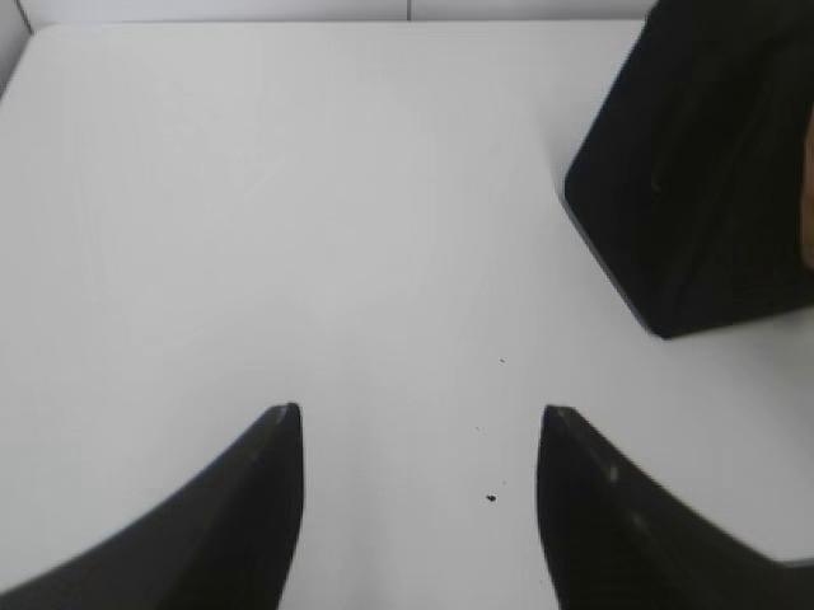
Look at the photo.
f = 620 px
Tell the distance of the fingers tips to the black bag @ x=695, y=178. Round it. Approximately 31 centimeters
